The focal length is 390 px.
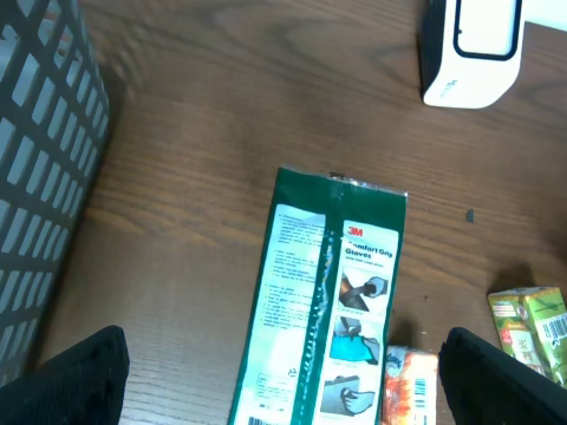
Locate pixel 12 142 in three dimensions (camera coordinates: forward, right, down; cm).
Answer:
(19.3, -13.8, -3.6)

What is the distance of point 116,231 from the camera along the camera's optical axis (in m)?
0.363

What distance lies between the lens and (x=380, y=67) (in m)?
0.444

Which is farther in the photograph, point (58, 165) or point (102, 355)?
point (58, 165)

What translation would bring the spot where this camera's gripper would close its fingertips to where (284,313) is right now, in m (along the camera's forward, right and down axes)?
(0.262, 0.002, 0.060)

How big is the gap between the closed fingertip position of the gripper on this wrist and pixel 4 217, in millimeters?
188

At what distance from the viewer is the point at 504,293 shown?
0.387 meters

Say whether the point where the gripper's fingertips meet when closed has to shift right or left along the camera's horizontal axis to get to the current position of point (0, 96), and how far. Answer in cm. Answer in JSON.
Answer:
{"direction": "left", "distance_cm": 12.9}

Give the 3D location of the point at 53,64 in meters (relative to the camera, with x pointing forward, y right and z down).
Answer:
(0.216, -0.131, -0.084)

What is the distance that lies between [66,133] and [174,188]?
0.132m

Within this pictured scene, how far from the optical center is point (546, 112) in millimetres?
468

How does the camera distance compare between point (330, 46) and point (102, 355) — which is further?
point (330, 46)

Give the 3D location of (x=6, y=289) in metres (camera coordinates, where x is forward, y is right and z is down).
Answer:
(0.230, -0.169, 0.047)

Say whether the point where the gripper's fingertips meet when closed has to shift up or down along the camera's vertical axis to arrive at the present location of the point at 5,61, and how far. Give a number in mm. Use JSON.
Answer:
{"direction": "up", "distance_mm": 102}

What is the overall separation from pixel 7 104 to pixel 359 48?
1.218ft

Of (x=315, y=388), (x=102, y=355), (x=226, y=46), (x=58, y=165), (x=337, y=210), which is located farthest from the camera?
(x=226, y=46)

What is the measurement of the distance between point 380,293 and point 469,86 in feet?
0.792

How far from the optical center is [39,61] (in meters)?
0.200

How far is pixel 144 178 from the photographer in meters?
0.377

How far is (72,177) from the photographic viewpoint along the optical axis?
288mm

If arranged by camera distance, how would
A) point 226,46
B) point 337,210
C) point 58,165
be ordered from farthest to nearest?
point 226,46 > point 337,210 > point 58,165

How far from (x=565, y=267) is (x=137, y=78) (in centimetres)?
51.1

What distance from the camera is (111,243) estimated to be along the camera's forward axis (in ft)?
1.180

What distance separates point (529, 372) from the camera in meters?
0.070

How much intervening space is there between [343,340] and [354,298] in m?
0.041

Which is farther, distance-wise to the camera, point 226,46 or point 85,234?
point 226,46

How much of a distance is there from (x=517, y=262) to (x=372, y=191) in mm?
181
